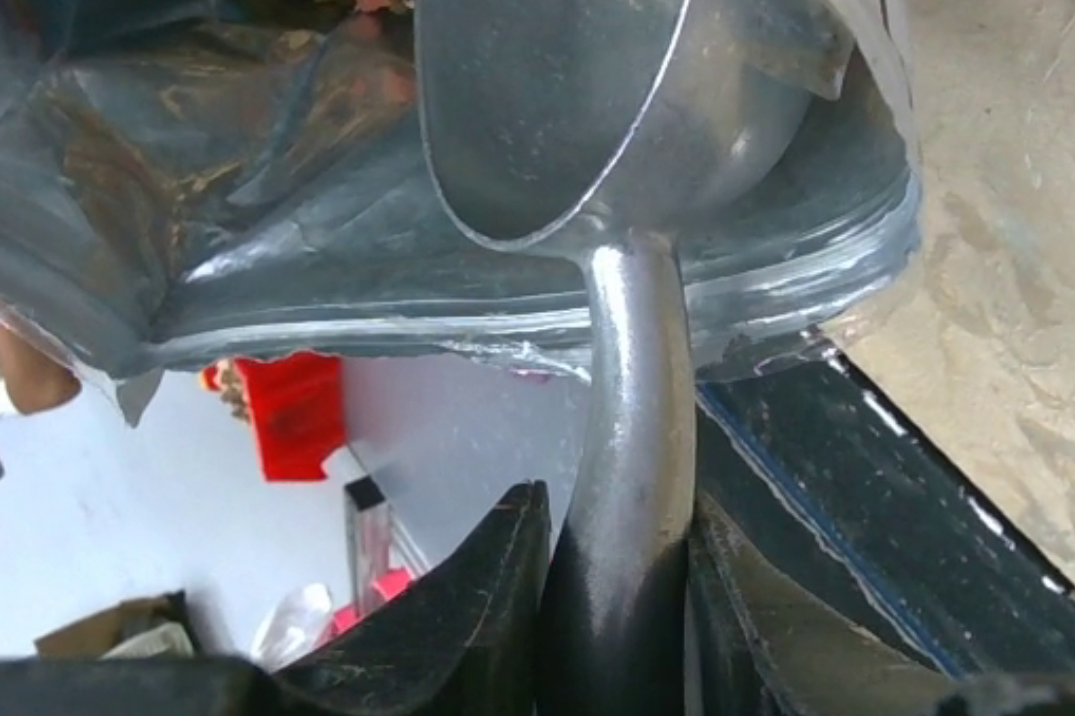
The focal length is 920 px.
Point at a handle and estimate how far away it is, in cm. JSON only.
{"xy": [615, 586], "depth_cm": 11.5}
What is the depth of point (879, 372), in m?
0.285
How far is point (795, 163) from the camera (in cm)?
13.9
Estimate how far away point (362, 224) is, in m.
0.182
